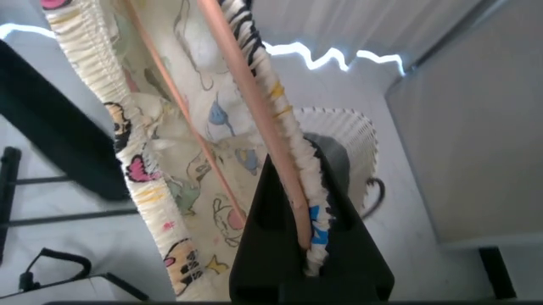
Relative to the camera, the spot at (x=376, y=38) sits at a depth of one hundred forty centimetres.
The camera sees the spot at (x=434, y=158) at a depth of one hundred twenty-one centimetres.
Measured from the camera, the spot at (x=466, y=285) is one hundred eighteen centimetres away.
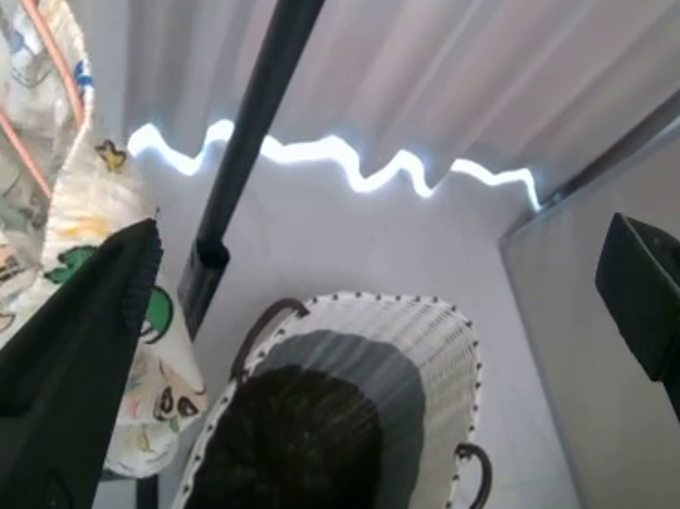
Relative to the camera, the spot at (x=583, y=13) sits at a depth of one hundred eighteen centimetres.
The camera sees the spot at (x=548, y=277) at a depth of one hundred forty-five centimetres.
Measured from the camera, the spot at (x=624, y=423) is one hundred twenty-five centimetres away.
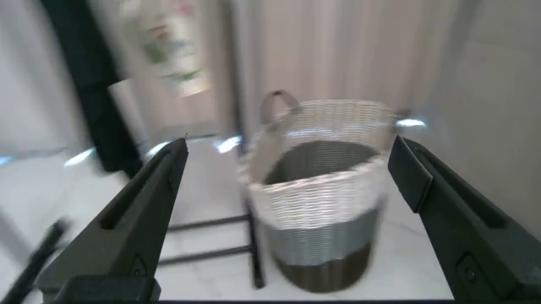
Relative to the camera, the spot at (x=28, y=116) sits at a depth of one hundred thirty-four centimetres.
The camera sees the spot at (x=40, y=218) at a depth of one hundred five centimetres.
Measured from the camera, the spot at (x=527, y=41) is ninety-three centimetres away.
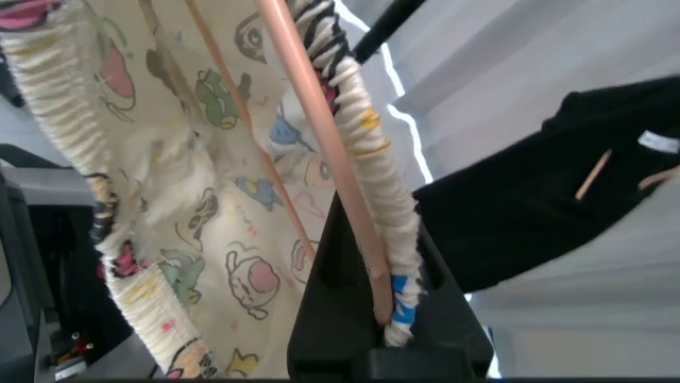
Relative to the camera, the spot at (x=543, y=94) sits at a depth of one hundred thirteen centimetres.
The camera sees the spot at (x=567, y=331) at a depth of one hundred thirteen centimetres.
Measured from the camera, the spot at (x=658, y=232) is eighty-eight centimetres away.
